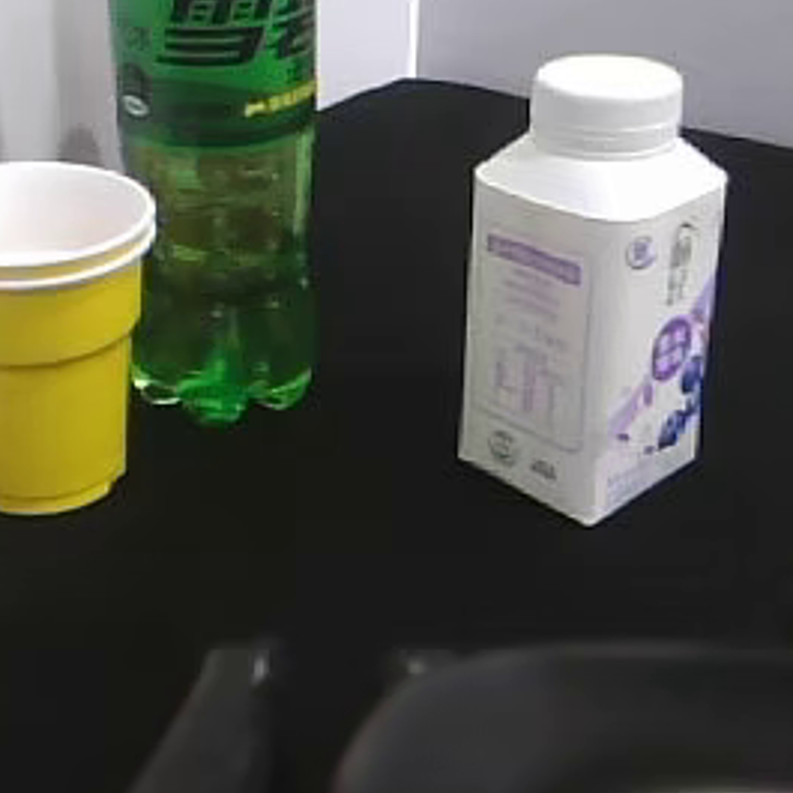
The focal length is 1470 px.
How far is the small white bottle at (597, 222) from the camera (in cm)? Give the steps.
Real size ≈ 12.6 cm
Edge pixels: (575, 515), (610, 59)
Size in the image = √((610 - 575)² + (515 - 59)²) = 457 px
Distance from the camera = focal length × real size / size in the image = 1470 × 12.6 / 457 = 40.5 cm
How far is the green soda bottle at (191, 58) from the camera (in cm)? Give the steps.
Real size ≈ 5.7 cm
Edge pixels: (115, 58), (315, 58)
Size in the image = 315 - 115 = 200 px
Distance from the camera = focal length × real size / size in the image = 1470 × 5.7 / 200 = 41.9 cm
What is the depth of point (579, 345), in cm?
39.3
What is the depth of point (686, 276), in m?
0.401
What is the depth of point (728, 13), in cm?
69.4
